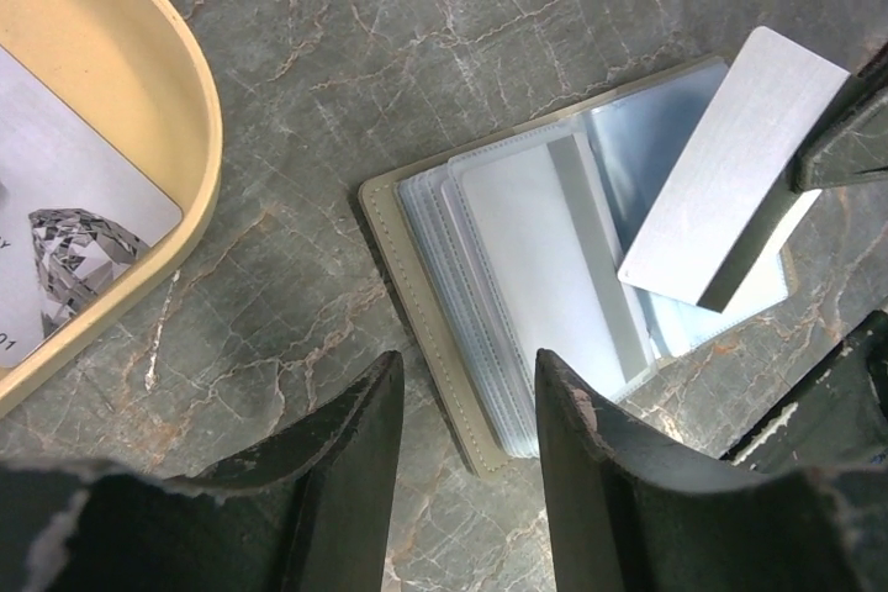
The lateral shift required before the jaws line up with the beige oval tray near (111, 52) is 87 mm to the left.
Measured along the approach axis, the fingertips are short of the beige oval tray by 49 mm.
